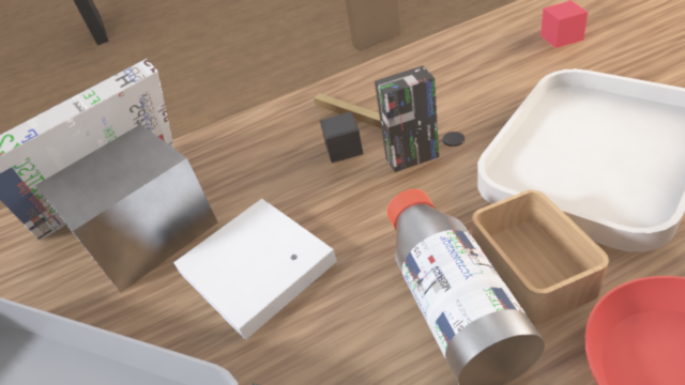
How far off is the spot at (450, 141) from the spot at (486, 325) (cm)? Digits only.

20.7

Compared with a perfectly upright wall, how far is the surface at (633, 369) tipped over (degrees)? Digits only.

90

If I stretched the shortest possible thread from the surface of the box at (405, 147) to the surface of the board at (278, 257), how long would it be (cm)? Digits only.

9.1

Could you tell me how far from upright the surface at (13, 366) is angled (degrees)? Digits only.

90

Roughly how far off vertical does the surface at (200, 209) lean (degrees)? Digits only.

0

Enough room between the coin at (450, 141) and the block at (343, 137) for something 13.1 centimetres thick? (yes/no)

no

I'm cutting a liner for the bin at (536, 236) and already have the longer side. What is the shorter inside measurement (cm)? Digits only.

4.5

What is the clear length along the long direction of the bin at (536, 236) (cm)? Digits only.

6.6

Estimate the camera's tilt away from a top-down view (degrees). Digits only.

47

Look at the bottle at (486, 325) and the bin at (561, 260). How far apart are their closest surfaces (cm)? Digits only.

0.6

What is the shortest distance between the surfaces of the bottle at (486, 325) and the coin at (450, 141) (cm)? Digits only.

8.9

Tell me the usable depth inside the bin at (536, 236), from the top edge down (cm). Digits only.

2.7

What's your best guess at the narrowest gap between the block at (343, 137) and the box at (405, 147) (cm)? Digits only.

2.0

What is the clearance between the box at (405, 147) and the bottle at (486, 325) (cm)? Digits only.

6.2

